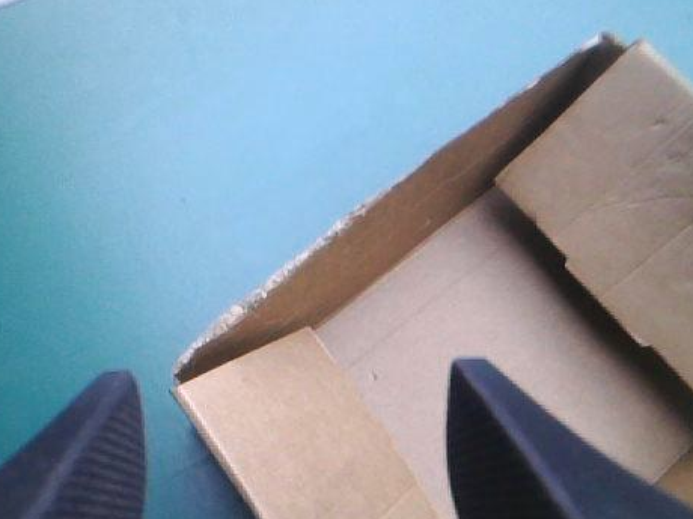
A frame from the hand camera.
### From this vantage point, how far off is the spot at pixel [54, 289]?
42.6 centimetres or so.

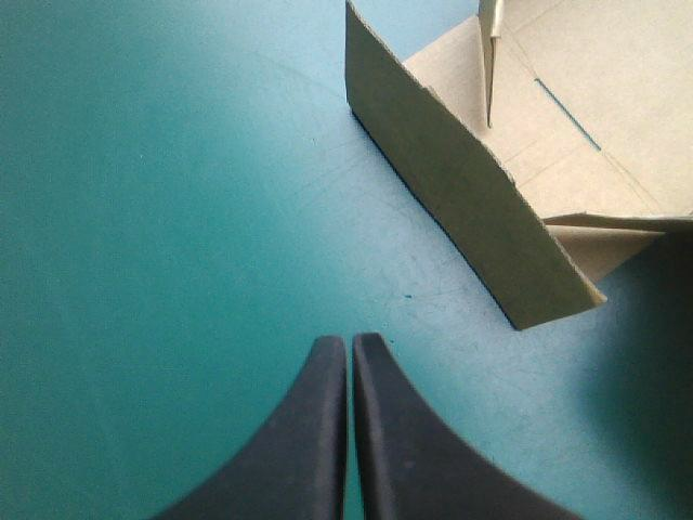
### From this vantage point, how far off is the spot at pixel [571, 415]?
29.5 centimetres or so.

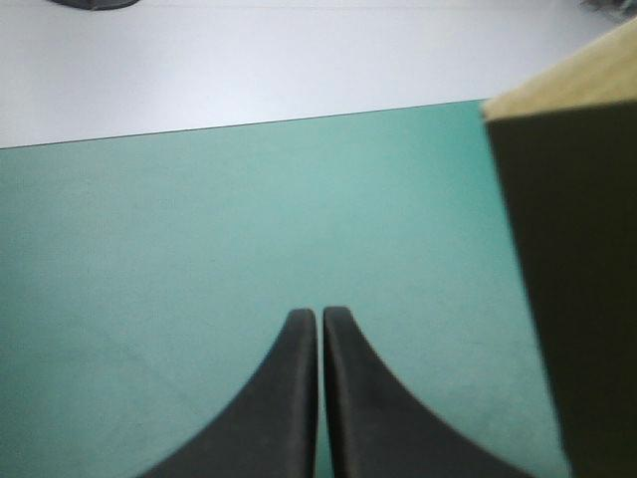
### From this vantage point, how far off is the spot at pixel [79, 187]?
48.0 centimetres or so.

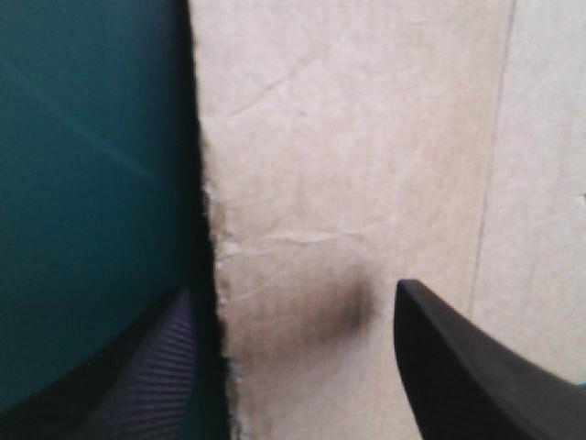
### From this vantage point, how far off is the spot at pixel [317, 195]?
11.8 centimetres or so.

